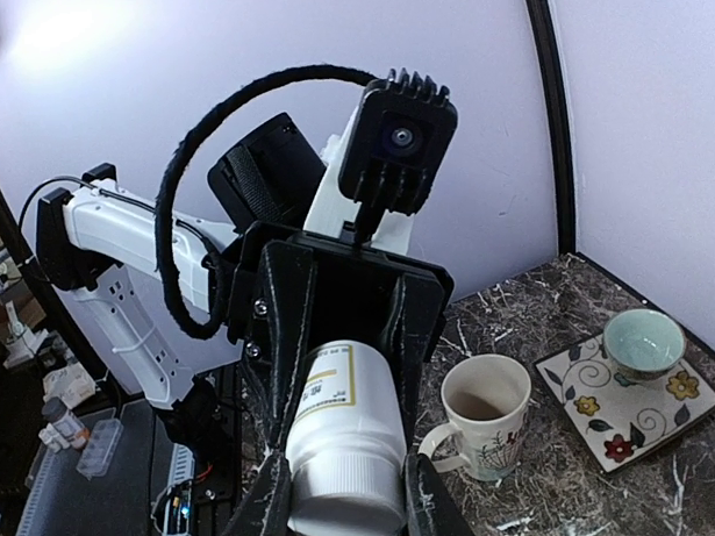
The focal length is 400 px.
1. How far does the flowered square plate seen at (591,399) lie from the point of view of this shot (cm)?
44.6 cm
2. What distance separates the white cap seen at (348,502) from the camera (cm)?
7.6 cm
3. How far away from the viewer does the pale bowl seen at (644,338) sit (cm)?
44.9 cm
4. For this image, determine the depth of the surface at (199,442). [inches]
19.7 in
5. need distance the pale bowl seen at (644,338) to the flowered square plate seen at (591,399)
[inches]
4.6 in
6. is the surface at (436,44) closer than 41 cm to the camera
Nope
